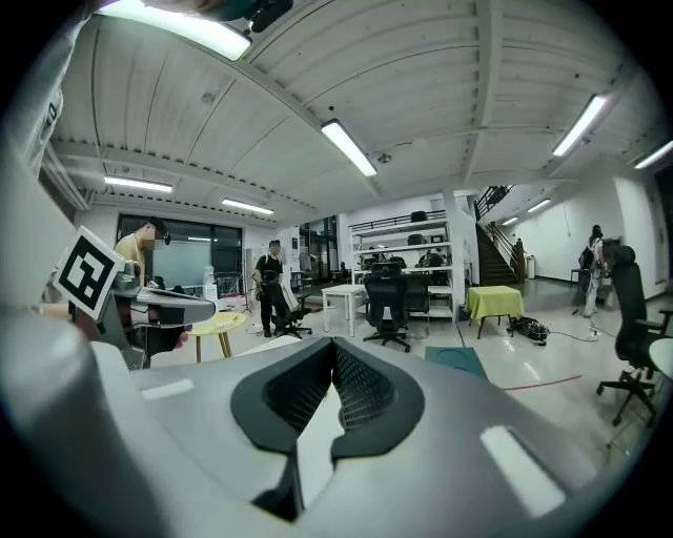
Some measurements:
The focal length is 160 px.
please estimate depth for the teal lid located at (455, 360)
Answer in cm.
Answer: The camera is 32.1 centimeters from the teal lid located at (455, 360).
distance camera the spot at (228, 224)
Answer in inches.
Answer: 172.6 inches.
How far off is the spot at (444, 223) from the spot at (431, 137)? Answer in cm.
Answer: Just about 160.1 centimeters.
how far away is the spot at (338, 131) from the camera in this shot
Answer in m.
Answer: Somewhere near 1.401 meters.
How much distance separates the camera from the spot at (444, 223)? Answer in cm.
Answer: Estimated at 260.8 centimeters.
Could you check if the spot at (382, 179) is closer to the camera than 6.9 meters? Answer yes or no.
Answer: Yes.
